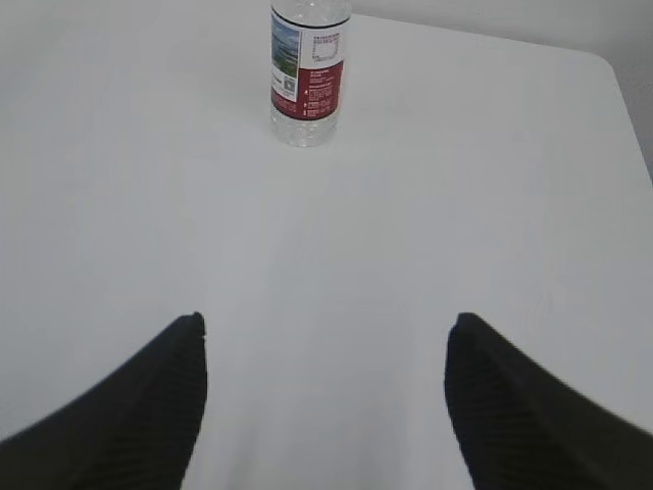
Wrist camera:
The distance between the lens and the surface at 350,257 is 15.3 in.
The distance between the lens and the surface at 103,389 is 3.3 in.
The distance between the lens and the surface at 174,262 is 14.8 in.
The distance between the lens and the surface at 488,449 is 3.8 in.
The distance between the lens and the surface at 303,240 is 15.6 in.
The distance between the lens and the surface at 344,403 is 12.6 in.
